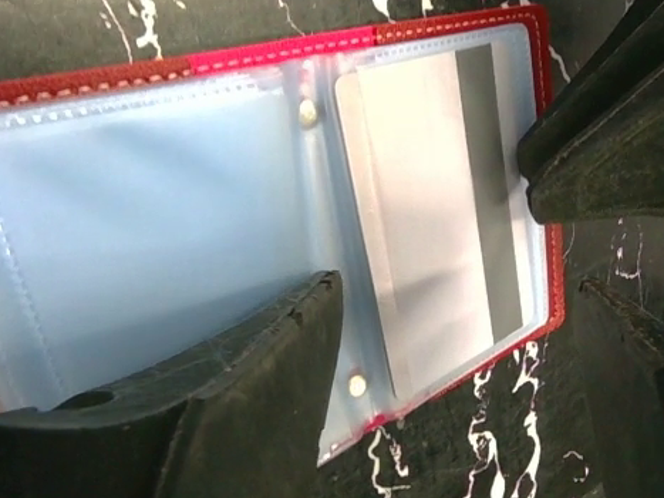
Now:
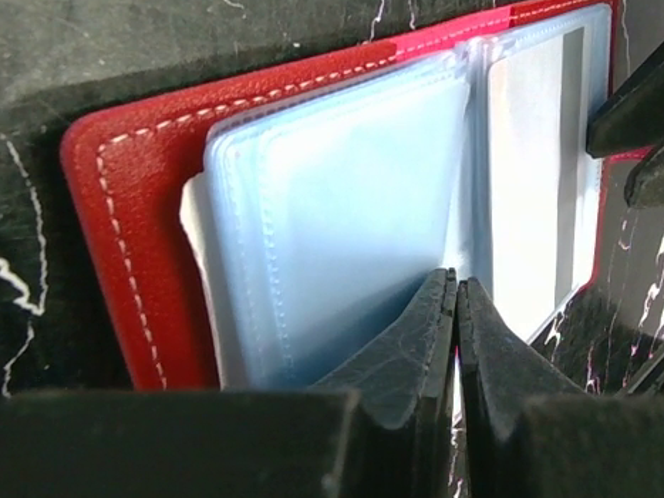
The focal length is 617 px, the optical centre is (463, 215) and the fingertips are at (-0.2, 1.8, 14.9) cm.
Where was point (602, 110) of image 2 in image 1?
[528, 133]
